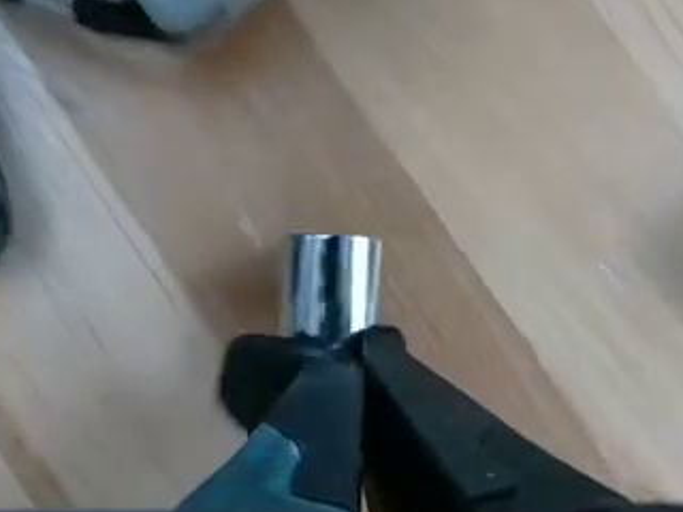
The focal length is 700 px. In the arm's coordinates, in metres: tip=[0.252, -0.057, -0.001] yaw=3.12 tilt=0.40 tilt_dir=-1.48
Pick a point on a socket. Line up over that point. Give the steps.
Socket: at (331, 282)
Going straight down, the gripper lands at: (358, 355)
Offset right in the picture ≈ -0.005 m
Offset up in the picture ≈ 0.013 m
Picture right, in the arm's axes = (cos(yaw), sin(yaw)) = (cos(3.12), sin(3.12)) = (-1.000, 0.022)
Picture up, in the arm's axes = (-sin(yaw), cos(yaw)) = (-0.022, -1.000)
Move = offset right × picture right + offset up × picture up = -0.005 × (-1.000, 0.022) + 0.013 × (-0.022, -1.000) = (0.005, -0.013) m
Target = tip + move = (0.252, -0.057) + (0.005, -0.013) = (0.257, -0.070) m
Length of the move = √(0.005² + (-0.013)²) = 0.014 m
Lined up before the move (within 0.02 m)? 0.014 < 0.02, so yes
